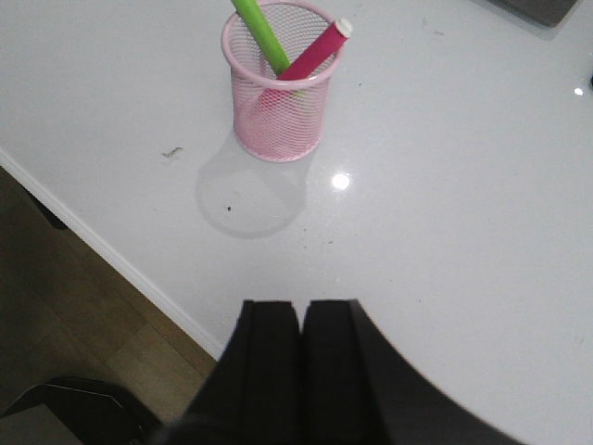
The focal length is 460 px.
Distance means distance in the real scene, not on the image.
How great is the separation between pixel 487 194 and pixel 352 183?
11.8 centimetres

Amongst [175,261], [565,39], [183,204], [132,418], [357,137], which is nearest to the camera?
[175,261]

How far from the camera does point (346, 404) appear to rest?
82mm

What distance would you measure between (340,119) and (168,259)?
0.201 m

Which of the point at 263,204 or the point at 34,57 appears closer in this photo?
the point at 263,204

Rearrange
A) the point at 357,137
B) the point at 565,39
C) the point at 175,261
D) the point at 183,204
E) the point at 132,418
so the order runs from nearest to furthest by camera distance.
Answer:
the point at 175,261 → the point at 183,204 → the point at 357,137 → the point at 565,39 → the point at 132,418

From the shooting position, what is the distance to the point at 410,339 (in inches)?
13.16

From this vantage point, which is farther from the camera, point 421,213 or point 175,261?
point 421,213

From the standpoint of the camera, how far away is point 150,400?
38.56 inches

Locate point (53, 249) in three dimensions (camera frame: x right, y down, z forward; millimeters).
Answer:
(-585, 92, 1120)

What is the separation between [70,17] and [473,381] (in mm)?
492

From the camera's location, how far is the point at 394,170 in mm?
403

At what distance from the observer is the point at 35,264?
1.100m

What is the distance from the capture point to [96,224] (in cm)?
36.0

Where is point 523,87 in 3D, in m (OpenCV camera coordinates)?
(0.230, -0.124, 0.460)

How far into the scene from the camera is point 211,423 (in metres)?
0.076

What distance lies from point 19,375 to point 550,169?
3.513 feet

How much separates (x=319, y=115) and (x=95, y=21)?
265 millimetres

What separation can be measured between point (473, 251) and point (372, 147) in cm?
12.4

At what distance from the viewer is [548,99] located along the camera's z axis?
454 millimetres

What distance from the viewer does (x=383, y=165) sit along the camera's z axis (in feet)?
1.327

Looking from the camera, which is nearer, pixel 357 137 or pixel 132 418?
pixel 357 137

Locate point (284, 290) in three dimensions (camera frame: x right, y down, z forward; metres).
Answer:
(-0.007, 0.060, 0.345)
